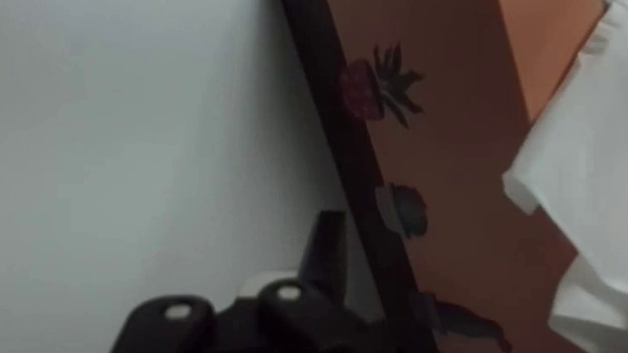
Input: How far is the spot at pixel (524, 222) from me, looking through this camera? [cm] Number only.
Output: 18.9
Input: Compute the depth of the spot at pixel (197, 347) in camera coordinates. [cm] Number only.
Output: 10.4
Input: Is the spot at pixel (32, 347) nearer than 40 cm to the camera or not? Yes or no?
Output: Yes.
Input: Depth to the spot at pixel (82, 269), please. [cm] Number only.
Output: 23.7
